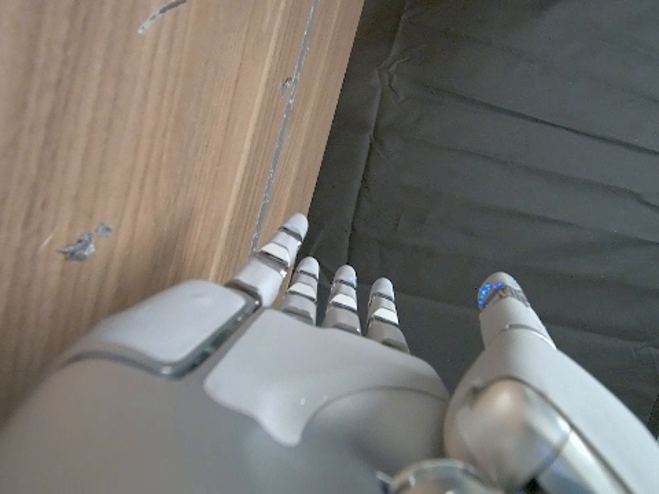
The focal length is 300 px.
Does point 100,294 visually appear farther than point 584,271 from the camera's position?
No

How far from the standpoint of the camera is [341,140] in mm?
574

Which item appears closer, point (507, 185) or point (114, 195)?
point (114, 195)

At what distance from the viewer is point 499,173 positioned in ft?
1.83

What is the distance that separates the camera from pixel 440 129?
55.9 centimetres

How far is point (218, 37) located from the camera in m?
0.18

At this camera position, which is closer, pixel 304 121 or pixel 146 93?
pixel 146 93

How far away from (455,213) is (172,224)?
1.680 ft

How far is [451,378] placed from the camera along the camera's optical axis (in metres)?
0.61

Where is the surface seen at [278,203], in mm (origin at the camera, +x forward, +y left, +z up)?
(376, 60, 48)

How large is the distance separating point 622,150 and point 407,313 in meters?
0.50

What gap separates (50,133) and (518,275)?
667 mm

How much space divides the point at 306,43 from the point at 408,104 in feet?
0.97

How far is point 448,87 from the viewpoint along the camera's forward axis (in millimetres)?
550

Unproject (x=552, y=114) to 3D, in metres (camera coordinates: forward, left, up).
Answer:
(0.541, -0.419, 0.229)

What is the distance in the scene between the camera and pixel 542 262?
0.57 meters

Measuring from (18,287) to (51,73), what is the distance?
2.60 inches

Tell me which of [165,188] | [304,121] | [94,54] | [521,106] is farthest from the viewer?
[521,106]

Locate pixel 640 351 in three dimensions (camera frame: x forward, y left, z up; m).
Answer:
(0.576, -0.648, -0.202)

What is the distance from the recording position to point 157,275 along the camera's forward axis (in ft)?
0.63

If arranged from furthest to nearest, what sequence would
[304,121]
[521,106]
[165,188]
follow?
[521,106] > [304,121] > [165,188]

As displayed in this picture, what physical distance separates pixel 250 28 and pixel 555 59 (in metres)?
0.59

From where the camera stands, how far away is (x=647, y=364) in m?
0.58
